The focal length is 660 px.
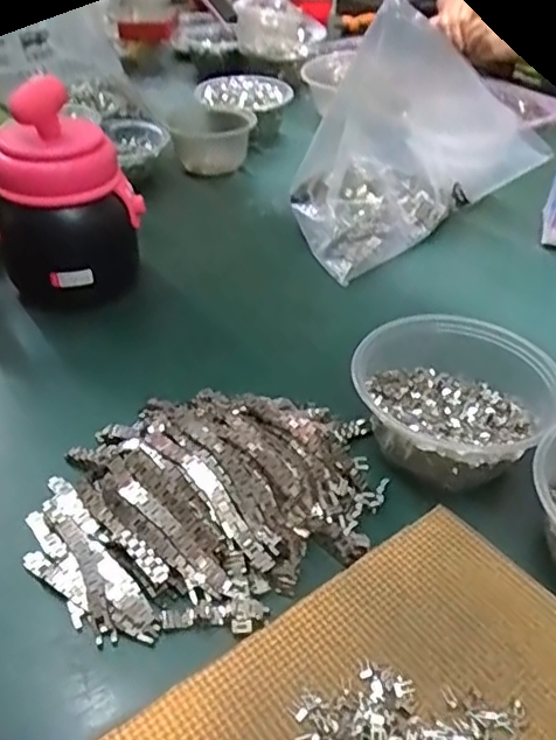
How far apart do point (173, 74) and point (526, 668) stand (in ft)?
3.56

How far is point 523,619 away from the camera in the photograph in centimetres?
35.3

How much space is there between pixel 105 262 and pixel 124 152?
227 millimetres

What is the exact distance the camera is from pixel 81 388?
49.4 centimetres

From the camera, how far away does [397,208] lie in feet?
2.19

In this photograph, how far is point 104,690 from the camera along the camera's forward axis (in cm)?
32.7

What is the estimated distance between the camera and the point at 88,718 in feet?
1.03

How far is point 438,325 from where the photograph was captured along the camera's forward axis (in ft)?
1.47

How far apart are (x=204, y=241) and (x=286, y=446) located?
31.7 cm

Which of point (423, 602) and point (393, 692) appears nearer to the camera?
point (393, 692)

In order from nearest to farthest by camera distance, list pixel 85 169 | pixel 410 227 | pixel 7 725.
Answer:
pixel 7 725 → pixel 85 169 → pixel 410 227

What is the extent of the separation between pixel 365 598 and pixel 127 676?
0.13 m

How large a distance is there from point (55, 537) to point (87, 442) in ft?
0.26

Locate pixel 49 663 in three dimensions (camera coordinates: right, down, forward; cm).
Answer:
(-11.8, 15.2, 33.7)

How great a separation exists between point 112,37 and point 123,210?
68.4cm

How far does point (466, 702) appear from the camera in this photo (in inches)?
12.47

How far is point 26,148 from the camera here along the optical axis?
0.54 meters

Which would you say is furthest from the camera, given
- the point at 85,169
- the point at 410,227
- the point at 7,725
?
the point at 410,227

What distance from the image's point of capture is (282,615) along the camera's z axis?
1.156 feet

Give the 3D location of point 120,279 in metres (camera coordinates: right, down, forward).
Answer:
(-0.142, -0.082, 0.593)

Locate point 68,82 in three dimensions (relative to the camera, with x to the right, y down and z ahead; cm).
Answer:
(-26.8, -36.8, 84.0)

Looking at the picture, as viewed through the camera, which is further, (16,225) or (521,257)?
(521,257)

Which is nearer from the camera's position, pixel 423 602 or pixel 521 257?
pixel 423 602
